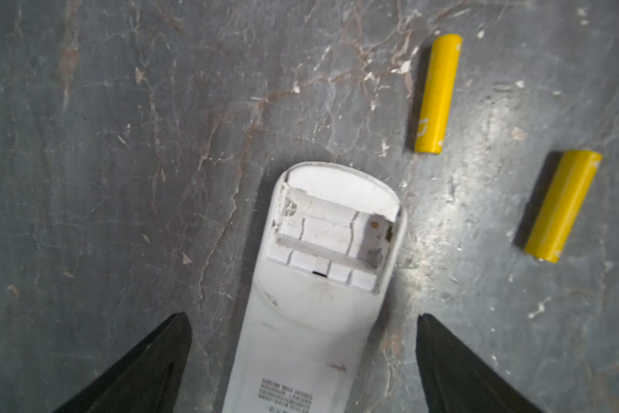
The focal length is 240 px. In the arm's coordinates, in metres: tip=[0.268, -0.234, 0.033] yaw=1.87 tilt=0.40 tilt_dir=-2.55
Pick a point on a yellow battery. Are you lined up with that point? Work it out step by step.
Yellow battery: at (440, 81)
Where the gripper would land: (300, 317)
Error right in the image ≈ 0.056 m
Error up in the image ≈ 0.093 m
Image right, in the arm's axes = (cos(yaw), sin(yaw)) = (cos(1.87), sin(1.87)) = (-0.295, 0.956)
Image up, in the arm's axes = (-sin(yaw), cos(yaw)) = (-0.956, -0.295)
Move = error right · image right + error up · image up = 0.056 · (-0.295, 0.956) + 0.093 · (-0.956, -0.295) = (-0.105, 0.026) m
Target = tip + move = (0.268, -0.234) + (-0.105, 0.026) = (0.163, -0.208) m
Distance to move = √((-0.105)² + 0.026²) = 0.108 m
Lined up (within 0.02 m)? 0.108 ≥ 0.02, so no
